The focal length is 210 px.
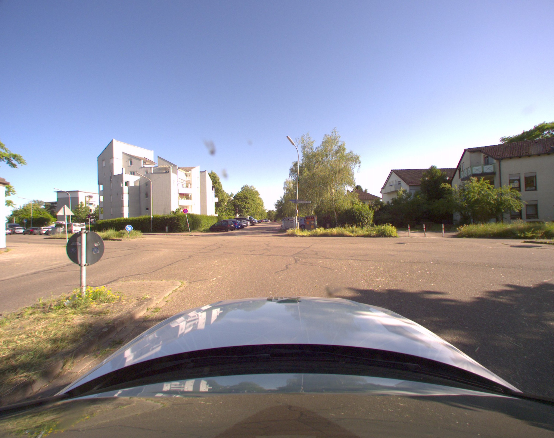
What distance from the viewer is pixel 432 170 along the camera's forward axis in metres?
33.6

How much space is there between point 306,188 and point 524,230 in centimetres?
2101

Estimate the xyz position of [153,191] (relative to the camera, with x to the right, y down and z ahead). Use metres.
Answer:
(-27.04, -5.52, 43.93)

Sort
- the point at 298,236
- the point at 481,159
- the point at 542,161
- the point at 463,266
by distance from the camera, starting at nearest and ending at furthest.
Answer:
the point at 463,266 → the point at 298,236 → the point at 542,161 → the point at 481,159

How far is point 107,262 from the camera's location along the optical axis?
8.58m

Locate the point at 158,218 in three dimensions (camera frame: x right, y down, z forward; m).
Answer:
(-18.92, 0.09, 32.04)

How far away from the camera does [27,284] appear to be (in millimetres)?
5601

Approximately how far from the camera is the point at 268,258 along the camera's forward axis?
8.17 metres

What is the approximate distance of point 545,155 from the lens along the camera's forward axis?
66.1ft

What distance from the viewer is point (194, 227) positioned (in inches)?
1302

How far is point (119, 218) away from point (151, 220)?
18.5m

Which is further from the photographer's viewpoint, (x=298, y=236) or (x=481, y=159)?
(x=481, y=159)

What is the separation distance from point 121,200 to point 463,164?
60104mm

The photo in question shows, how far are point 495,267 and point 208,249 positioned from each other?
1158cm

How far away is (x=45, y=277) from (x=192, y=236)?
16.3 meters

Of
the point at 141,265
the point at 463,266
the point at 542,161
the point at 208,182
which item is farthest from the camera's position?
the point at 208,182

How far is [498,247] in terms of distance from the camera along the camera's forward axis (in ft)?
29.8

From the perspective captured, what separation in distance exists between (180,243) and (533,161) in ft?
111

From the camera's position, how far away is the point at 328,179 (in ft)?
72.0

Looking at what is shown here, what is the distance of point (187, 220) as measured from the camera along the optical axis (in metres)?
31.4

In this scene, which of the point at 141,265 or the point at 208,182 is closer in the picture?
the point at 141,265

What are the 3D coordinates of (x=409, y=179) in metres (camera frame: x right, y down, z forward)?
(23.40, -6.91, 37.65)

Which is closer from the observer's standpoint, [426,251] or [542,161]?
[426,251]
